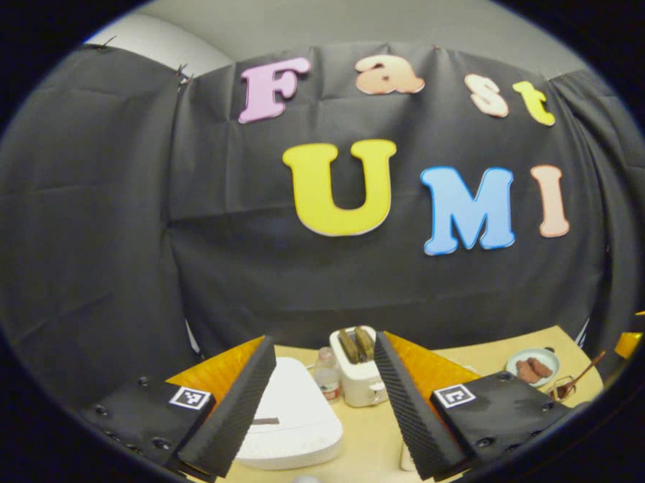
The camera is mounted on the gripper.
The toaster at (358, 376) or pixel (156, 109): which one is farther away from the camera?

pixel (156, 109)

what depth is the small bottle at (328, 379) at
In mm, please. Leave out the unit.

447

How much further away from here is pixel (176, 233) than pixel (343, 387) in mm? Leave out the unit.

347

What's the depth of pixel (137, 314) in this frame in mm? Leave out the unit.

619

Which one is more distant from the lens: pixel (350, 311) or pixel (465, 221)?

pixel (350, 311)

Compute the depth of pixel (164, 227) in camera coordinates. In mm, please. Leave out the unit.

786

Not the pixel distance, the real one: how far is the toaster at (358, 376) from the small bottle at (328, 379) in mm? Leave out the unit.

71

